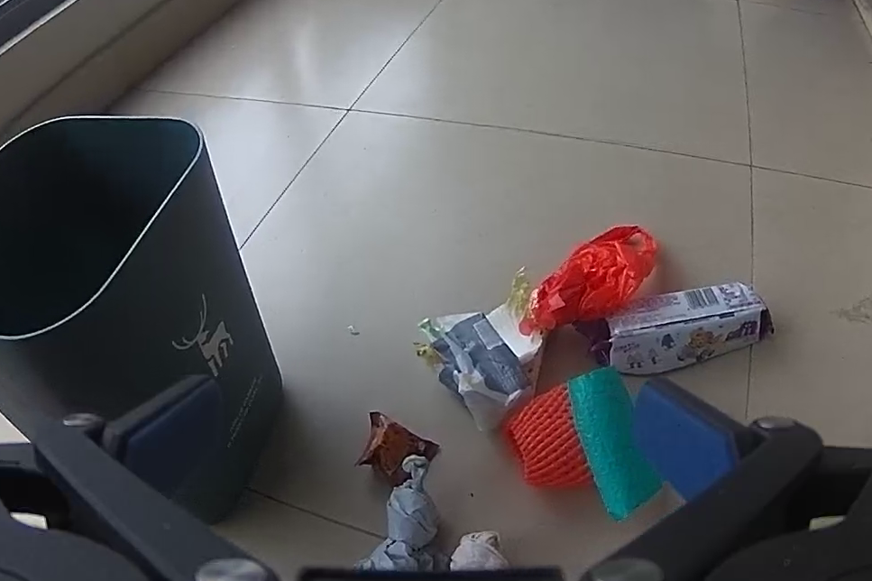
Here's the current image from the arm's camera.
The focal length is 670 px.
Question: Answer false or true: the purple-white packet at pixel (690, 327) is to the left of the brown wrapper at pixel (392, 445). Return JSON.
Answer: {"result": "false"}

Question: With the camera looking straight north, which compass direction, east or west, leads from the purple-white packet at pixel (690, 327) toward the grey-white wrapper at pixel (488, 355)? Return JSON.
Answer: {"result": "west"}

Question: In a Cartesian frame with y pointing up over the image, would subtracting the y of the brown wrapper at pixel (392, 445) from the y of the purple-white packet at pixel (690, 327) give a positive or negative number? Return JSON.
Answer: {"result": "positive"}

